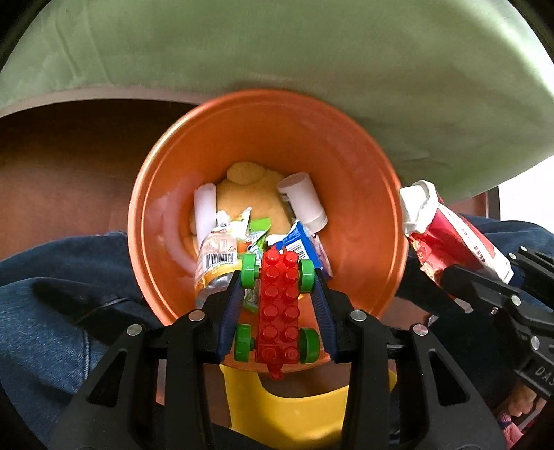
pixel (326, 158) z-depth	0.234 m
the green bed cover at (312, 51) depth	0.098 m
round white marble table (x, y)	no round white marble table visible
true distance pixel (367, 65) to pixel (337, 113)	0.061 m
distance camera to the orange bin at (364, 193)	0.223 m
